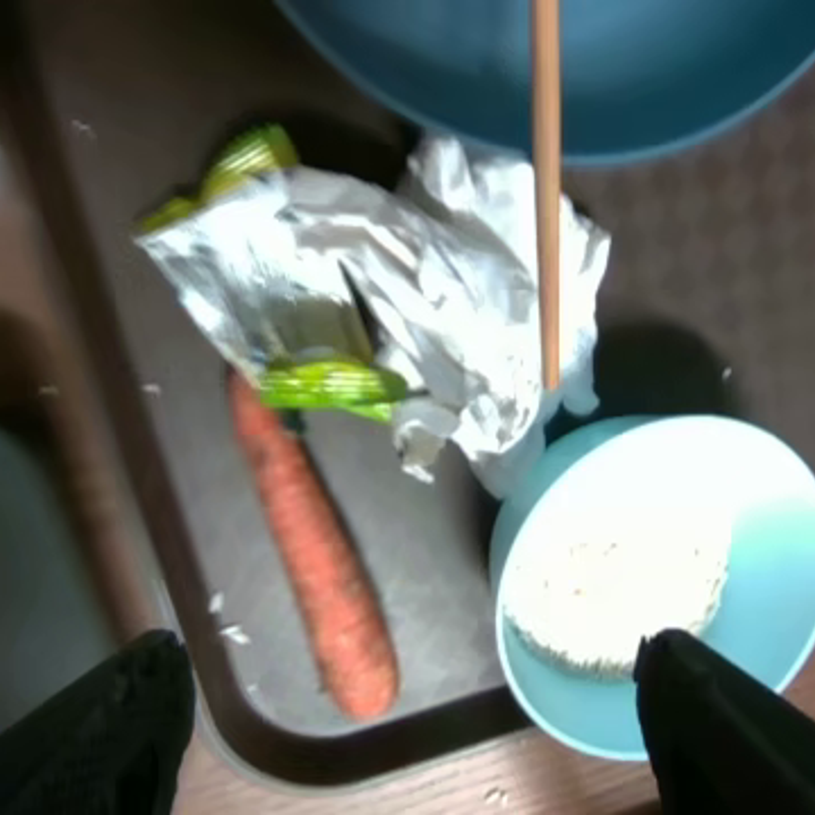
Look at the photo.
Input: If I'm looking into the lens and want the light-blue cup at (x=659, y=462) moved next to the carrot, do I move it to my right or left?
Output: Right
Input: Tap the light-blue cup on its side nearest the carrot. Does it scoot left or right as the camera sees it?
Output: Right
Input: If the image is read out row by row starting from the top, is the carrot reached after the light-blue cup?
Output: Yes
